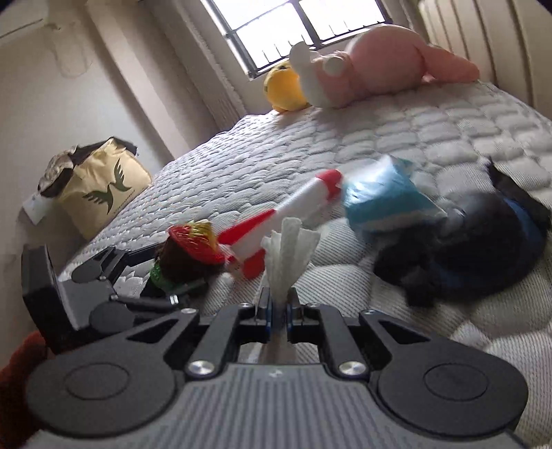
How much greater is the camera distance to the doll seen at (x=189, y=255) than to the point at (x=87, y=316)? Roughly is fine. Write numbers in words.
three inches
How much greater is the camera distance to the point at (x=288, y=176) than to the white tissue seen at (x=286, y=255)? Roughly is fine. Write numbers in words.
twelve inches
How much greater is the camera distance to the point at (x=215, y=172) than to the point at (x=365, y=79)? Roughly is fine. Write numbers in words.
seven inches
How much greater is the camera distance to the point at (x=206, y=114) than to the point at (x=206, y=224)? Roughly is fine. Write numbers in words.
seventy-six inches
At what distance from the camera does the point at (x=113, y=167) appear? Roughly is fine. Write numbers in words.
forty-three inches
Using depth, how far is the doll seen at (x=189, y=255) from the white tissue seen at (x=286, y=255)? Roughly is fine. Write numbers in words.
seven inches
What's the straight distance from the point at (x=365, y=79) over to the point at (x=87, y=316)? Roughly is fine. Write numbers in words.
twenty-nine inches
